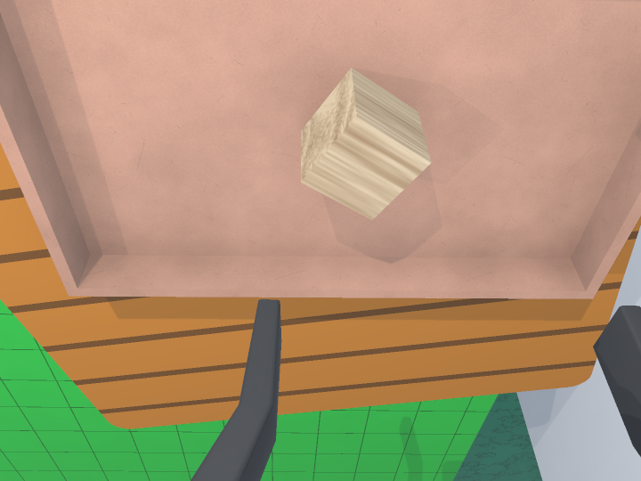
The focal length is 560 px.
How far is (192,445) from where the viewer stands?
524mm

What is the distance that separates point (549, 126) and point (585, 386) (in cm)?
88.4

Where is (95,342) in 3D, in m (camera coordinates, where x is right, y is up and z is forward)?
(-0.161, -0.073, 0.405)

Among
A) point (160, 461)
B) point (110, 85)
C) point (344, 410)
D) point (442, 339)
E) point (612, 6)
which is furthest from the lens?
point (160, 461)

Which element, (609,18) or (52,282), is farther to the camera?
(52,282)

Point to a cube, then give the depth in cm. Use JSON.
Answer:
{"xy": [362, 146], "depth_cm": 23.6}

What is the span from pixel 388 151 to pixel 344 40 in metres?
0.053

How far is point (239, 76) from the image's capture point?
0.843 feet

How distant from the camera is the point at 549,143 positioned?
0.286 metres

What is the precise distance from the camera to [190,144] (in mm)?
283

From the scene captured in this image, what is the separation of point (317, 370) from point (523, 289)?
17.6 cm

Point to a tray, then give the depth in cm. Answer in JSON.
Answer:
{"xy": [227, 97], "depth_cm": 26.4}

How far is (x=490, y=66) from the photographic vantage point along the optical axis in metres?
0.256

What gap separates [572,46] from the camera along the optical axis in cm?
25.0

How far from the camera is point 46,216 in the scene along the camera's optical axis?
0.280m

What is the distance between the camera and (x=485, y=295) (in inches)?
12.93

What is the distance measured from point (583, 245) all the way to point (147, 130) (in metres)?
0.251

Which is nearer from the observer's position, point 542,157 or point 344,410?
point 542,157

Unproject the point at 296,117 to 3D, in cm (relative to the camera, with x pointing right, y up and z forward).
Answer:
(-1.2, 6.0, 27.3)
